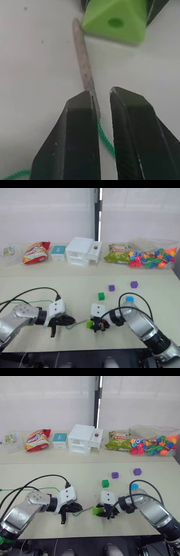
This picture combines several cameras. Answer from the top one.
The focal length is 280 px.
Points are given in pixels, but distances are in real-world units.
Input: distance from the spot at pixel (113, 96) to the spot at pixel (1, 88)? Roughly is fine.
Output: Approximately 6 cm.
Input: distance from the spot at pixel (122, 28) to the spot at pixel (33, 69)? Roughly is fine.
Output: Approximately 5 cm.
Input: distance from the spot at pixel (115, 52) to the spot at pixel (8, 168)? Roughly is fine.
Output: Approximately 7 cm.
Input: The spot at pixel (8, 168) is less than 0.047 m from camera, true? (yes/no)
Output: No.
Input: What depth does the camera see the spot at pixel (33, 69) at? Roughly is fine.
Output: Approximately 13 cm.
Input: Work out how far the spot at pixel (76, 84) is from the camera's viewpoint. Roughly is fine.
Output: Approximately 13 cm.
